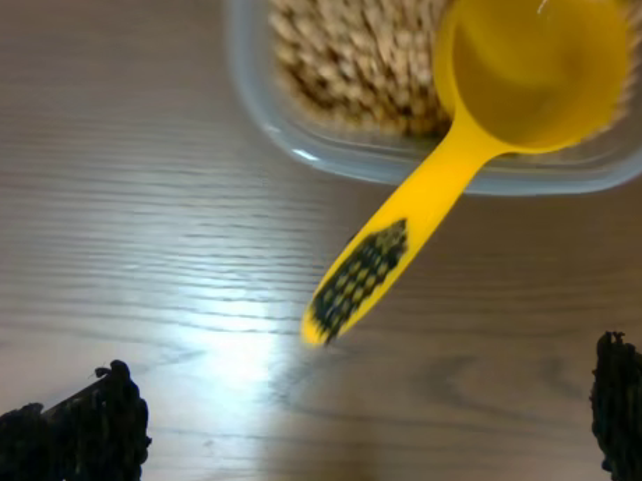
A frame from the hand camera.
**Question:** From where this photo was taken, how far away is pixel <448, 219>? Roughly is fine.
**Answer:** about 24 cm

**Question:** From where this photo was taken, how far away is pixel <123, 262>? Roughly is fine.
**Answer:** about 24 cm

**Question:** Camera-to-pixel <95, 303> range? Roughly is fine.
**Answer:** about 25 cm

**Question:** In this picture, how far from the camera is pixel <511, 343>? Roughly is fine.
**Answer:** about 27 cm

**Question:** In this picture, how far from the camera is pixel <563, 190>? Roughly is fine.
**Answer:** about 16 cm

